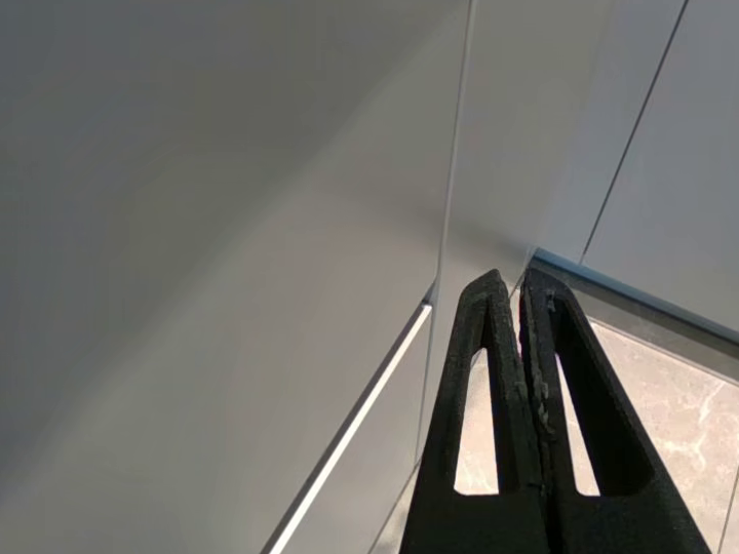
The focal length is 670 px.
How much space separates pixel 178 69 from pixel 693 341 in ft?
3.137

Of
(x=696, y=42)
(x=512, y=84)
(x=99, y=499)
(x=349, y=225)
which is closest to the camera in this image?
(x=99, y=499)

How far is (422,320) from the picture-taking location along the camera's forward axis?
1.587 ft

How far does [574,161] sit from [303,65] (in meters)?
0.635

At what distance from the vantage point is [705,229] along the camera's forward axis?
750mm

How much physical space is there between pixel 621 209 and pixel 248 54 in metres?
0.704

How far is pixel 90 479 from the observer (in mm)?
202

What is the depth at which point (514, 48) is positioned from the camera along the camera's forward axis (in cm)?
39.9

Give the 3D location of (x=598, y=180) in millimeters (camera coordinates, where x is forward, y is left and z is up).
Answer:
(785, -278, 117)

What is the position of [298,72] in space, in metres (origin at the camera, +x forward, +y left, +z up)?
(0.208, 0.020, 0.061)

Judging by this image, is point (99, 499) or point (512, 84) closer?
point (99, 499)

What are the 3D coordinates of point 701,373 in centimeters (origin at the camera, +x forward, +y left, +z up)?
(91.3, -48.4, -14.1)

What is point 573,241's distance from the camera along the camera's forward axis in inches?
34.83

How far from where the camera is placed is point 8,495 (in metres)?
0.175

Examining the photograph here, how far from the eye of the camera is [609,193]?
2.598ft

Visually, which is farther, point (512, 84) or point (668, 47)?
point (668, 47)

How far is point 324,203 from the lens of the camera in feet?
0.860

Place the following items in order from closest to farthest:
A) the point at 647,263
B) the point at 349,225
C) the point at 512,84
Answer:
the point at 349,225
the point at 512,84
the point at 647,263

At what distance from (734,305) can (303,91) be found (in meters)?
0.775

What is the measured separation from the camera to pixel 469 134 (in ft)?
1.284

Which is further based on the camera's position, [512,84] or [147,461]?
[512,84]

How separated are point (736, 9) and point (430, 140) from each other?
41.1cm

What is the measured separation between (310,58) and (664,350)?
0.874 metres
